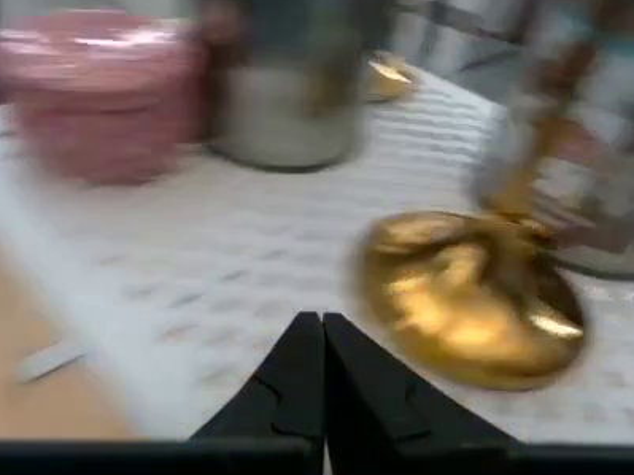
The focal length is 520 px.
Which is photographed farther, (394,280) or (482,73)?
(482,73)

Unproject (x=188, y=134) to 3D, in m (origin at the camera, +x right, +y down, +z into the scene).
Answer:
(-0.046, -0.037, 0.181)

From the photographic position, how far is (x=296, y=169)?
0.627 ft

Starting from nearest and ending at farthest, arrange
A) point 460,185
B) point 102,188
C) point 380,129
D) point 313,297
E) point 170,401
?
point 170,401 < point 313,297 < point 102,188 < point 460,185 < point 380,129

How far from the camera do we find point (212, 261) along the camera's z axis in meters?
0.144

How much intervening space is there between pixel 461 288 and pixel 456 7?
3.763 m

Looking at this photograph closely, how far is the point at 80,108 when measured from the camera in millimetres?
142

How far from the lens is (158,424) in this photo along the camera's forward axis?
105 millimetres

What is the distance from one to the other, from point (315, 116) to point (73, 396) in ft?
0.657

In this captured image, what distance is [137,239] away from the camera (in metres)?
0.146

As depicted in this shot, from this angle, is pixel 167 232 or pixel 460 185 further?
pixel 460 185

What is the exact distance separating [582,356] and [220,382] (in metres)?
0.094

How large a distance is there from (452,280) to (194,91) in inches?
4.13

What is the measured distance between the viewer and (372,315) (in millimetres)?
137

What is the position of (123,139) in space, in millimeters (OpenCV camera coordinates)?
(-59, -30, 152)

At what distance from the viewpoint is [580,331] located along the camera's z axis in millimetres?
143

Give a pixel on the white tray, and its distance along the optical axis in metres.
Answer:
(245, 267), 0.144 metres

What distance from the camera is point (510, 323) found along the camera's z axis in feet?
0.452
